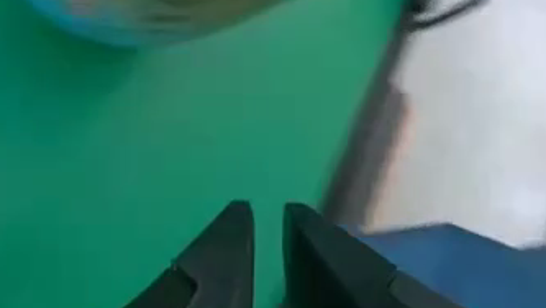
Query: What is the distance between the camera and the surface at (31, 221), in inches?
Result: 6.4in
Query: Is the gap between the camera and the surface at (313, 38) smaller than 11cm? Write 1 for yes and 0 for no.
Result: 0
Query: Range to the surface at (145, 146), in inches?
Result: 7.5in
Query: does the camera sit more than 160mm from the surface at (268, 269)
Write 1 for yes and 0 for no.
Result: 1
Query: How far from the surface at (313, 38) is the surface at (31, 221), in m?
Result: 0.148m
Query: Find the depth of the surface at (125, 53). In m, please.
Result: 0.188m
